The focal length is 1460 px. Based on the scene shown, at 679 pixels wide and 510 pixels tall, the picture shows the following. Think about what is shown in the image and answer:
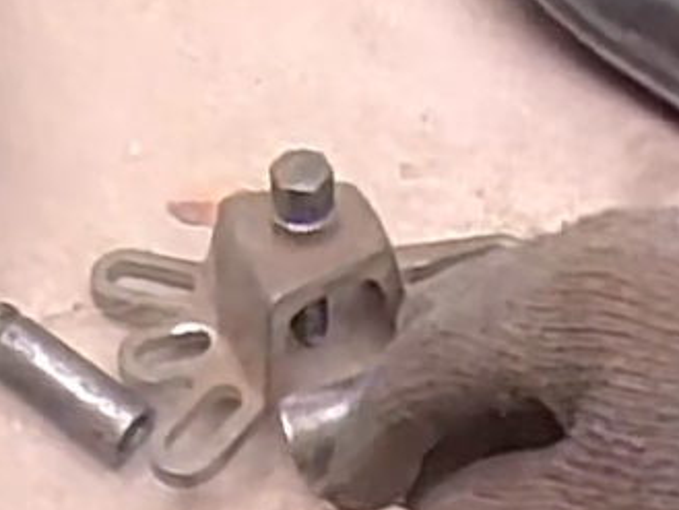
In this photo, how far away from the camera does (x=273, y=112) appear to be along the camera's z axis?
0.659 meters

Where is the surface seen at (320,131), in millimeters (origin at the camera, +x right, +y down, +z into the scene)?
(-9, -55, 654)

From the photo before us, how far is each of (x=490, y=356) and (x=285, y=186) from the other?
204mm

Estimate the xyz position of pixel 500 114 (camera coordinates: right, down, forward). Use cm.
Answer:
(7.1, -6.2, 65.4)

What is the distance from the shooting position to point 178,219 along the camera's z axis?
62.5cm

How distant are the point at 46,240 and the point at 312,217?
14.3 cm

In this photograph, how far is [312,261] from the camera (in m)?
0.543

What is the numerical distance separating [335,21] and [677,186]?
0.562ft

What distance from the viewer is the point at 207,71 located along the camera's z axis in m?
0.662

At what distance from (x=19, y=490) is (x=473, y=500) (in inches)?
10.59

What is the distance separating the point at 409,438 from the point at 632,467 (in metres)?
0.059

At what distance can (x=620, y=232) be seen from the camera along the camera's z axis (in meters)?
0.338

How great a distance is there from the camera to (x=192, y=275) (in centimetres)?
60.7

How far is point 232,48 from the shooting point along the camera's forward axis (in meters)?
0.666

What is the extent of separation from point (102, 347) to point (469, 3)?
0.782 ft

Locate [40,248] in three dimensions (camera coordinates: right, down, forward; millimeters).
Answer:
(-127, -3, 617)

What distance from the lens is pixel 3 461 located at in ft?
1.882

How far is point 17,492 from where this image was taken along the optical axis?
56.8 centimetres
